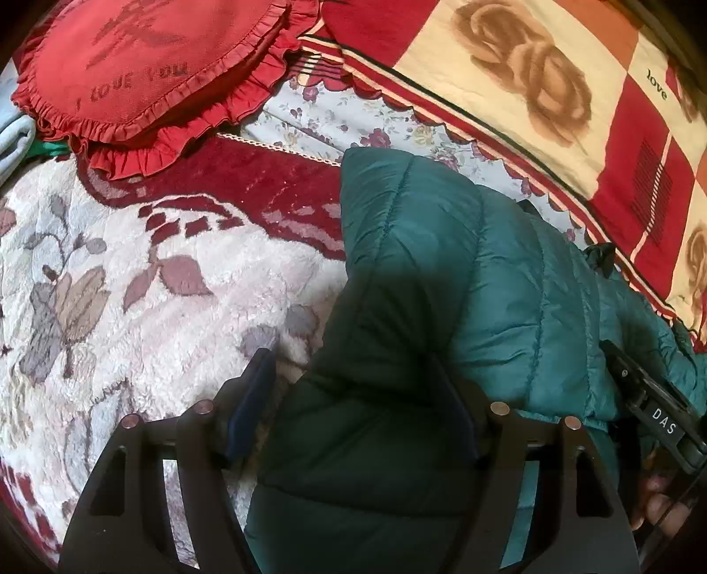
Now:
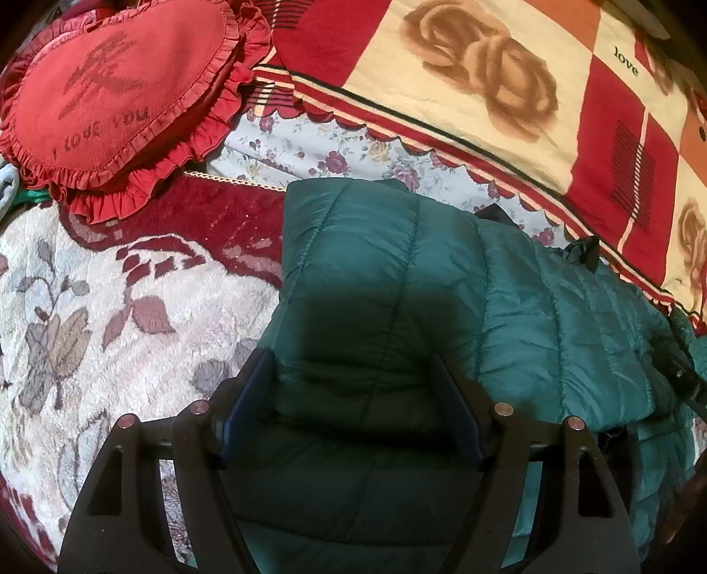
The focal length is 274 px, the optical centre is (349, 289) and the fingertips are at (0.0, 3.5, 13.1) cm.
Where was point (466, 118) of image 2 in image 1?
[508, 115]
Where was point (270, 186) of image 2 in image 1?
[308, 155]
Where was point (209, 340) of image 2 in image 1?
[258, 304]
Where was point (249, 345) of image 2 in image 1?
[300, 312]
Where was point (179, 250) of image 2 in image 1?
[213, 211]
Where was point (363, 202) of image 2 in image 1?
[433, 175]
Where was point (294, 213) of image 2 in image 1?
[357, 178]
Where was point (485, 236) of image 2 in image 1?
[534, 225]
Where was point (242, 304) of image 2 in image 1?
[292, 269]
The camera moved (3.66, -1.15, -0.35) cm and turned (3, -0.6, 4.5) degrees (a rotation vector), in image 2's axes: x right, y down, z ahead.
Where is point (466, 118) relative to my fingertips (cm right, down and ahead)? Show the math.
Match in image 1: (508, 115)
Lens distortion: too large to triangulate
Depth ≈ 22.3 cm
Right of the camera ≈ 12.0 cm
Down from the camera ≈ -17.6 cm
Offset = (right, down, depth) − fingertips = (12.0, -17.6, 22.3) − (0.0, 3.5, 13.1) = (12.0, -21.1, 9.2) cm
Between the fingers? no
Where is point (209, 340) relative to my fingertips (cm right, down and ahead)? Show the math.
Match in image 1: (258, 304)
Lens distortion: too large to triangulate
Depth ≈ 14.6 cm
Right of the camera ≈ -8.4 cm
Down from the camera ≈ 3.0 cm
Offset = (right, down, depth) − fingertips = (-8.4, 3.0, 14.6) − (0.0, 3.5, 13.1) = (-8.4, -0.5, 1.5) cm
Between the fingers? no
